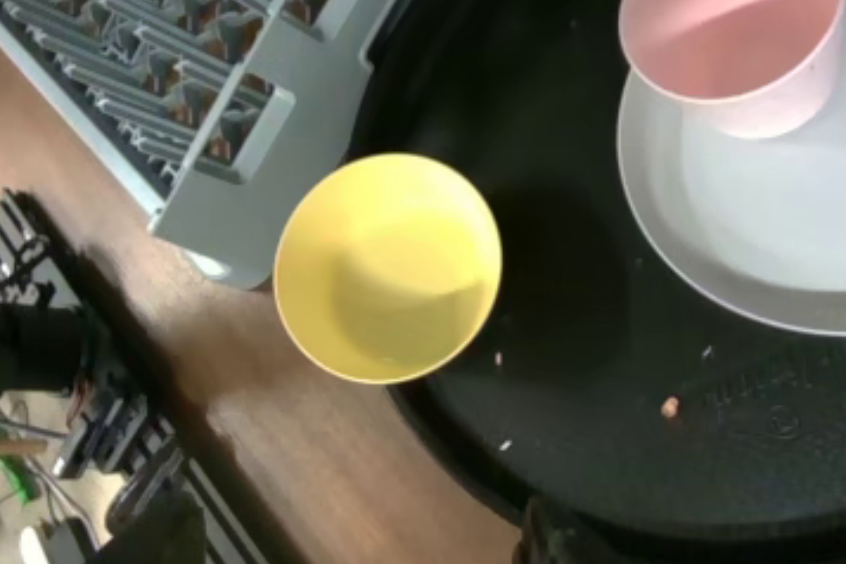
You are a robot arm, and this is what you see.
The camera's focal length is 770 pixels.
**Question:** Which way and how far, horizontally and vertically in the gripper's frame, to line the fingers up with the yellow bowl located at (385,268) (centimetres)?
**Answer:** 1.6 to the right, 12.2 down

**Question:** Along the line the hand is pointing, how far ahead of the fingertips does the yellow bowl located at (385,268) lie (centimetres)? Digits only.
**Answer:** 32.5

